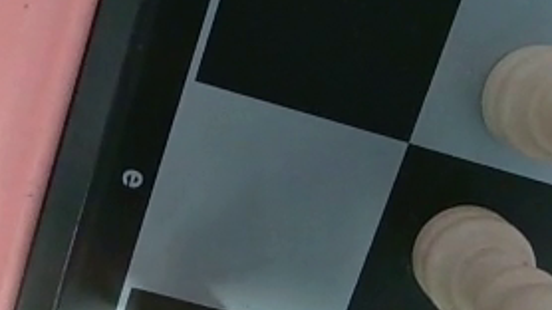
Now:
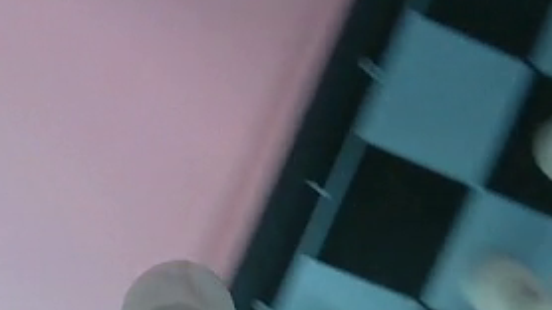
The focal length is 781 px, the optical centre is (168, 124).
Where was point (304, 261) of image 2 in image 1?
[190, 87]
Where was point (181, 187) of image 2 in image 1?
out of view
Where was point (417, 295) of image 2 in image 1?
[397, 128]
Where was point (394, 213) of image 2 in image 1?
out of view
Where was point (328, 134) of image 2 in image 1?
out of view
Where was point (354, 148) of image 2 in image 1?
out of view
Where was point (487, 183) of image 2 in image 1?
out of view
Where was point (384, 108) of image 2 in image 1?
out of view
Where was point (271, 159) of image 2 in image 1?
out of view
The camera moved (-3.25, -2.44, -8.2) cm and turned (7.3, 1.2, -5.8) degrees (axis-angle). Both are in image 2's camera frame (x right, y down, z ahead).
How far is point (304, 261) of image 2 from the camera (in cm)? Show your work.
Match in image 1: (190, 87)
Lens distortion: small
Without the rotation = (190, 87) rotated by (-7.3, -1.2, 5.8) degrees = (172, 188)
Disparity in x = 172 − 304 = -132 px
Pixels from centre = 172 − 168 = 4 px
Depth = (focal length × move right − pixels from centre × move ahead) ÷ disparity = (781 × (-3.25) − 4 × (-8.2)) ÷ (-132) = (-2538.25 − (-32.8)) ÷ (-132) = -2505.45 ÷ (-132) = 19.0 cm
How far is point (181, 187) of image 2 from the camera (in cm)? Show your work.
Match in image 1: out of view, so can't triangulate
Estimated depth ≈ 19.9 cm
